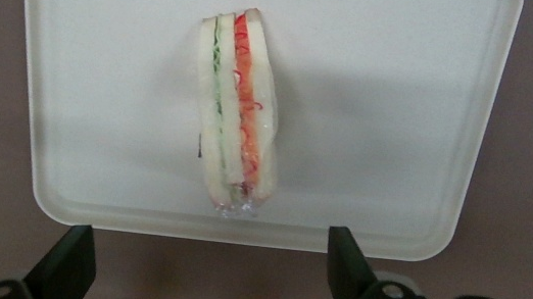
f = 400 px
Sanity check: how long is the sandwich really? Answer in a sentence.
Along its longest axis, the sandwich measures 14.8 centimeters.
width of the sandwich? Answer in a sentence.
The width of the sandwich is 5.2 centimeters.
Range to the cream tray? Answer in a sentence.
The camera's distance to the cream tray comes out to 32.0 centimeters.
